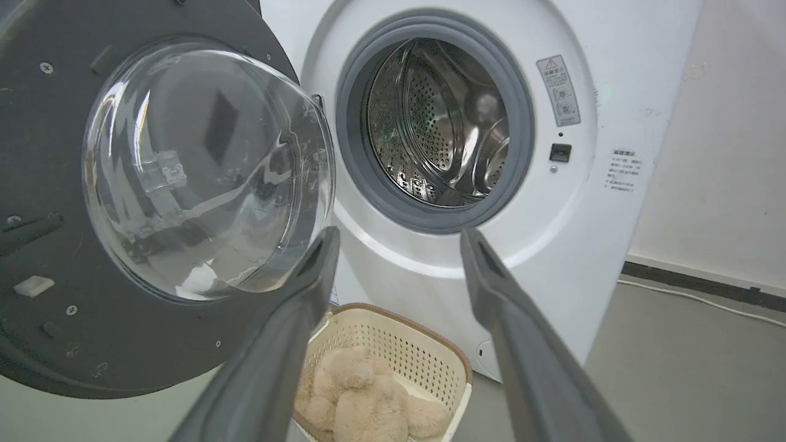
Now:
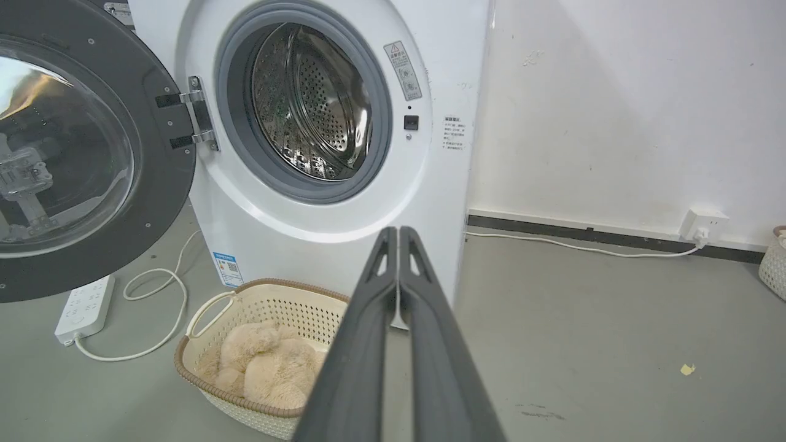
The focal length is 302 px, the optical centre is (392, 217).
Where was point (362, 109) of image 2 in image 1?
[474, 127]
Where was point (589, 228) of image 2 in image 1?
[754, 288]
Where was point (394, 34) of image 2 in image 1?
[553, 47]
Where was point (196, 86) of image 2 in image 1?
[318, 104]
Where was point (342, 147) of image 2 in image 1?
[446, 166]
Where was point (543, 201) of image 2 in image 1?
[691, 246]
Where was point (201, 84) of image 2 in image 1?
[322, 102]
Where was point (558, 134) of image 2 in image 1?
[723, 164]
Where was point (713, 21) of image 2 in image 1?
out of view
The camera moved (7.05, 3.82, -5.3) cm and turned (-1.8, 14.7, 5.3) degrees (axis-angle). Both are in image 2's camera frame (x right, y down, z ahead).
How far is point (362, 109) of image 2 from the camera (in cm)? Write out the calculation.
In image 1: (474, 127)
Lens distortion: small
Corrected for the turn = (474, 127) rotated by (1.8, -14.7, -5.3) degrees = (386, 116)
Disparity in x = 386 - 362 = 24 px
Pixels from centre = 386 - 392 = -6 px
Depth = (focal length × move right - pixels from centre × move ahead) / disparity = (302 × 7.05 - (-6) × (-5.3)) / 24 = (2129.1 - 31.8) / 24 = 2097.3 / 24 = 87.4 cm
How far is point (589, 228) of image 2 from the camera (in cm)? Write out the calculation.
In image 1: (754, 288)
Lens distortion: too large to triangulate
Depth by eye ≈ 97.9 cm
